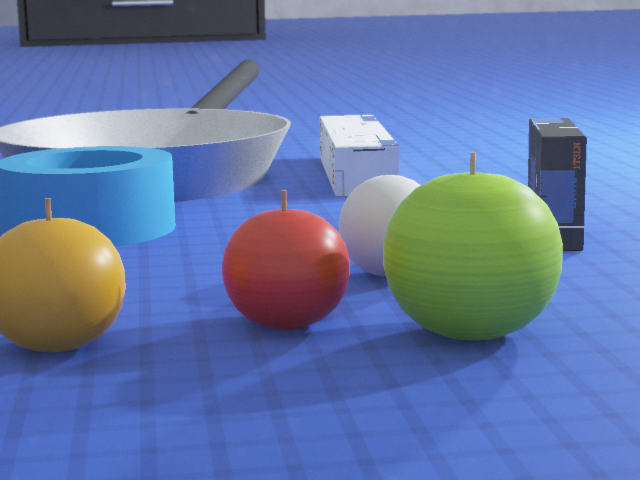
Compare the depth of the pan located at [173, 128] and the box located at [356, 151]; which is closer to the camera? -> box
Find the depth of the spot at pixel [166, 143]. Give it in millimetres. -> 1085
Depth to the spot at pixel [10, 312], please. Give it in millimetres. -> 532
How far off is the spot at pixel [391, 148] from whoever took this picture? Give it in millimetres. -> 904
